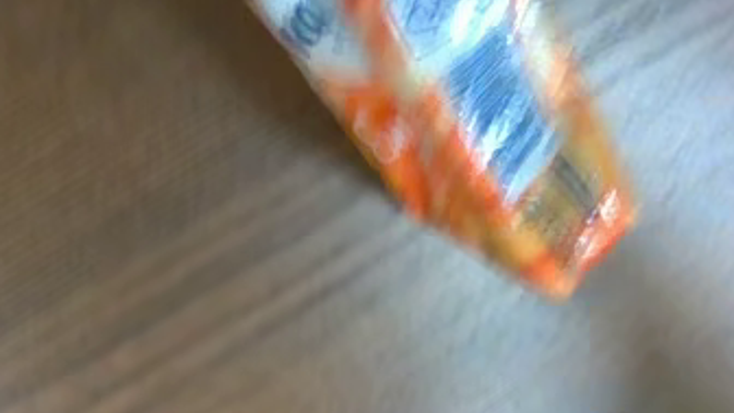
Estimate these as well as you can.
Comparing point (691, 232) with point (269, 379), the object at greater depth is point (691, 232).
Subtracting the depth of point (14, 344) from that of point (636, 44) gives 2 inches.
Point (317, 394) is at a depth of 7 inches.
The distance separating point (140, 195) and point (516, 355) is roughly 5 inches.
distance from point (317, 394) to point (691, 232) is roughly 5 inches
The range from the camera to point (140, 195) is 6 inches.
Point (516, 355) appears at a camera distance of 9 inches.
